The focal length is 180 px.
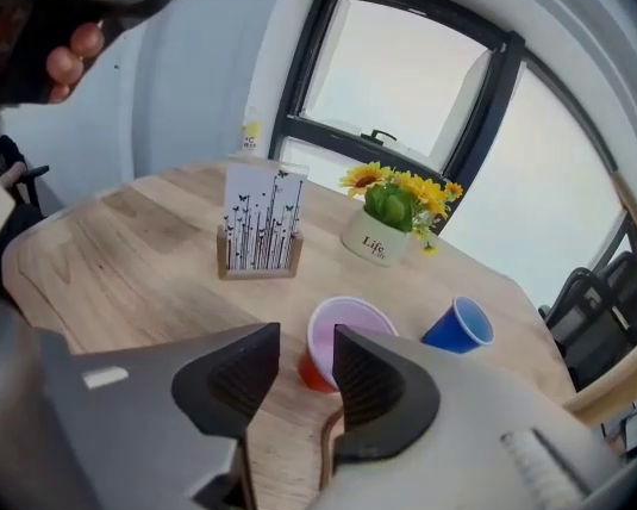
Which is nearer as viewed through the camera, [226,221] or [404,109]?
[226,221]

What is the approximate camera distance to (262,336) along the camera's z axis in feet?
0.287

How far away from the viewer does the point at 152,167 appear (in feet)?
2.320

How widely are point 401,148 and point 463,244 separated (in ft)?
2.059

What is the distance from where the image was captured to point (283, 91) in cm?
63.1

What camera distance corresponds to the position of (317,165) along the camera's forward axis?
0.866 m

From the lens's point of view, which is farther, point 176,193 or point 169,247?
point 176,193

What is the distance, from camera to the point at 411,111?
25.13 inches

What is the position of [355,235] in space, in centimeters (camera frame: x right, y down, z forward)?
(6.9, -3.6, 32.9)

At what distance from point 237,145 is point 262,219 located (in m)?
0.584

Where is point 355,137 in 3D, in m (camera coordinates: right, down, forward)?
(0.181, -0.549, 0.737)

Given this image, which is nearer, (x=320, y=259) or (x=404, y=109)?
(x=320, y=259)

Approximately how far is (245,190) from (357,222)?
0.696 ft

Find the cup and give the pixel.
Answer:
(325, 322)

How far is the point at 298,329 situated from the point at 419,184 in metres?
0.317

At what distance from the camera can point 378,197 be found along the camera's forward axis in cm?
28.4

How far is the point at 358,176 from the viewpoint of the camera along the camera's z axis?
0.974 feet

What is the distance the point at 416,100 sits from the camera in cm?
60.2
